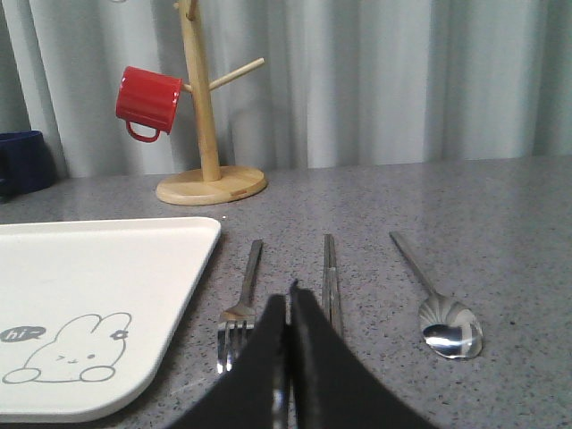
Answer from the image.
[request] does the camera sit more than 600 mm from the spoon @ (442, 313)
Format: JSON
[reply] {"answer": false}
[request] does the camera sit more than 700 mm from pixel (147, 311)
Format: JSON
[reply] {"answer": false}
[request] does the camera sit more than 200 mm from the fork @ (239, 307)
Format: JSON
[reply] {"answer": true}
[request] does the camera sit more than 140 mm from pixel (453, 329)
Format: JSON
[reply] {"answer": true}
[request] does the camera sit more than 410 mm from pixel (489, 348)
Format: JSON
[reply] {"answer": false}
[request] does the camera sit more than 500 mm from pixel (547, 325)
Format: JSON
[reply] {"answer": false}
